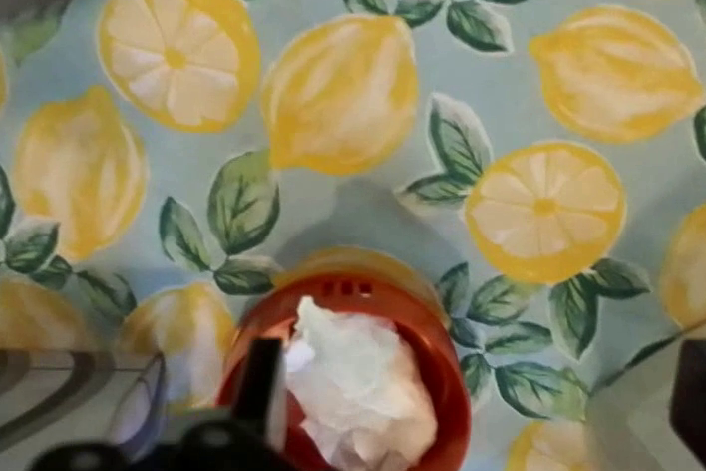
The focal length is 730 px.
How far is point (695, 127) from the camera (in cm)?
36.1
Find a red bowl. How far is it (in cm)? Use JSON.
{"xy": [358, 292], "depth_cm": 33.7}
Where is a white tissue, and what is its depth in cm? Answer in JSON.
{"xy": [354, 382], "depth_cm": 36.1}
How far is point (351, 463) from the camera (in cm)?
38.5
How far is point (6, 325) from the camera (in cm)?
39.6
